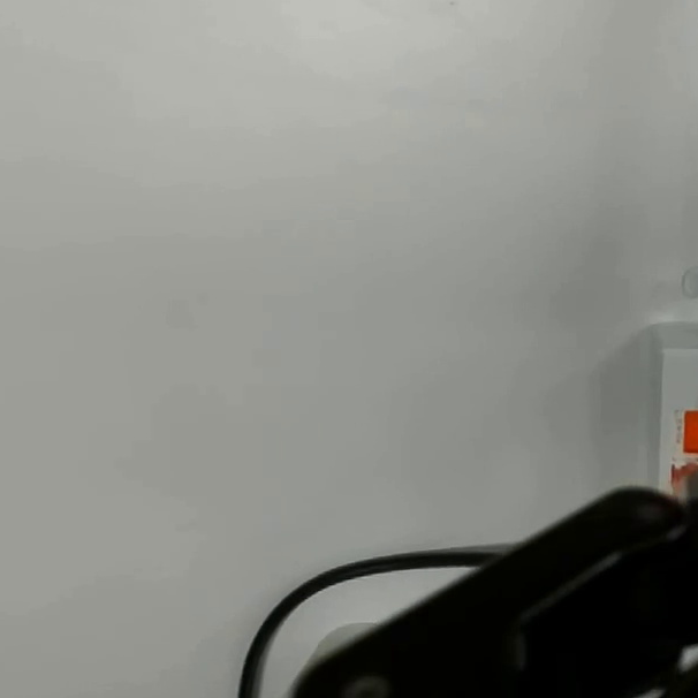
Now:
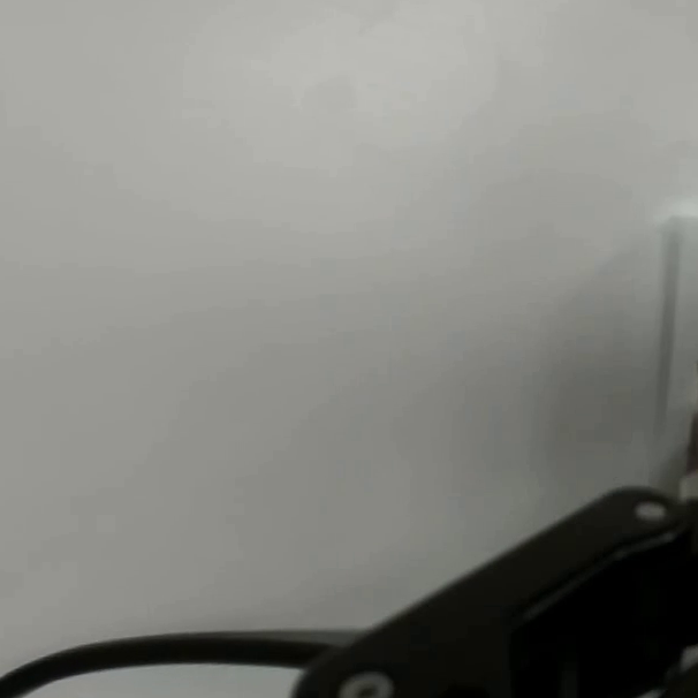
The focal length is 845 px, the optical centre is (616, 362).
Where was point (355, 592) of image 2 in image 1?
[494, 526]
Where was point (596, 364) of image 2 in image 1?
[618, 401]
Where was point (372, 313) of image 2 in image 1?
[498, 384]
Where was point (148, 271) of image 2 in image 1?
[376, 370]
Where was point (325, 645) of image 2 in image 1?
[479, 555]
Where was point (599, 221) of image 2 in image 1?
[616, 331]
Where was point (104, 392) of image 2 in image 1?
[353, 433]
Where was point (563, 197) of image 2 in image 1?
[597, 320]
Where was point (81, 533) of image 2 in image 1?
[342, 507]
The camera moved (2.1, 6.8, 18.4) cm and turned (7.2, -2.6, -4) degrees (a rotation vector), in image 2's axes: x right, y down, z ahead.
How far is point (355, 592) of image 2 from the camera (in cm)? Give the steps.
Same point in image 1: (494, 526)
Lens distortion: small
With the camera's turn undone = (494, 526) rotated by (-7.2, 2.6, 4) degrees = (514, 630)
Shift in x = 514 - 355 = 159 px
Pixels from centre = 514 - 616 = -102 px
Depth = (focal length * move right - pixels from centre * move ahead) / shift = (845 * 2.1 - (-102) * 18.4) / 159 = (1774.5 - (-1876.8)) / 159 = 3651.3 / 159 = 23.0 cm
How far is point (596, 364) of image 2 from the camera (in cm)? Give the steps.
Same point in image 1: (618, 401)
Lens distortion: small
With the camera's turn undone = (618, 401) rotated by (-7.2, 2.6, 4) degrees = (650, 510)
Shift in y = 510 - 364 = 146 px
Pixels from centre = 510 - 362 = 148 px
Depth = (focal length * move down - pixels from centre * move ahead) / shift = (845 * 6.8 - 148 * 18.4) / 146 = (5746 - 2723.2) / 146 = 3022.8 / 146 = 20.7 cm
